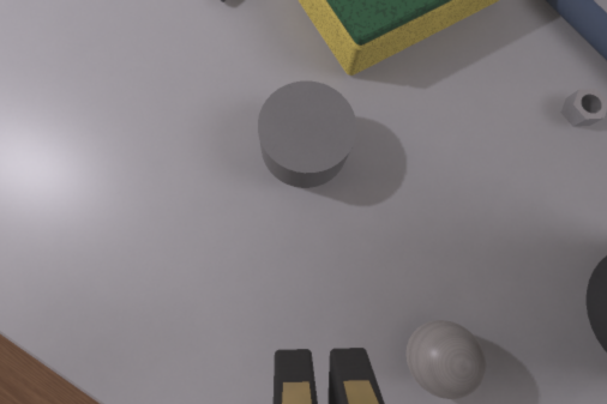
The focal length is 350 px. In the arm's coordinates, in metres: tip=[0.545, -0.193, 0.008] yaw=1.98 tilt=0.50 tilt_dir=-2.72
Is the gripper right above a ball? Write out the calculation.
Ball: at (445, 360)
Spot straight below the gripper: (306, 343)
Gap right in the image ≈ 0.049 m
Gap up in the image ≈ -0.003 m
Image right, in the arm's axes = (cos(yaw), sin(yaw)) = (cos(1.98), sin(1.98)) = (-0.398, 0.917)
Image up, in the arm's axes = (-sin(yaw), cos(yaw)) = (-0.917, -0.398)
Move = gap right · image right + gap up · image up = 0.049 · (-0.398, 0.917) + (-0.003) · (-0.917, -0.398) = (-0.017, 0.046) m
Goal = tip + move = (0.545, -0.193) + (-0.017, 0.046) = (0.528, -0.147) m
Distance to move = √((-0.017)² + 0.046²) = 0.049 m
Lined up (within 0.02 m)? 0.049 ≥ 0.02, so no
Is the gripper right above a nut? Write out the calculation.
Nut: at (589, 103)
Spot straight below the gripper: (306, 343)
Gap right in the image ≈ 0.147 m
Gap up in the image ≈ 0.115 m
Image right, in the arm's axes = (cos(yaw), sin(yaw)) = (cos(1.98), sin(1.98)) = (-0.398, 0.917)
Image up, in the arm's axes = (-sin(yaw), cos(yaw)) = (-0.917, -0.398)
Move = gap right · image right + gap up · image up = 0.147 · (-0.398, 0.917) + 0.115 · (-0.917, -0.398) = (-0.164, 0.089) m
Goal = tip + move = (0.545, -0.193) + (-0.164, 0.089) = (0.381, -0.104) m
Distance to move = √((-0.164)² + 0.089²) = 0.187 m
Lined up (within 0.02 m)? 0.187 ≥ 0.02, so no
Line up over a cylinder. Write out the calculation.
Cylinder: at (306, 133)
Spot straight below the gripper: (306, 343)
Gap right in the image ≈ 0.000 m
Gap up in the image ≈ 0.090 m
Image right, in the arm's axes = (cos(yaw), sin(yaw)) = (cos(1.98), sin(1.98)) = (-0.398, 0.917)
Image up, in the arm's axes = (-sin(yaw), cos(yaw)) = (-0.917, -0.398)
Move = gap right · image right + gap up · image up = 0.000 · (-0.398, 0.917) + 0.090 · (-0.917, -0.398) = (-0.083, -0.036) m
Goal = tip + move = (0.545, -0.193) + (-0.083, -0.036) = (0.462, -0.229) m
Distance to move = √((-0.083)² + (-0.036)²) = 0.090 m
Lined up before the move (within 0.02 m)? 0.090 ≥ 0.02, so no
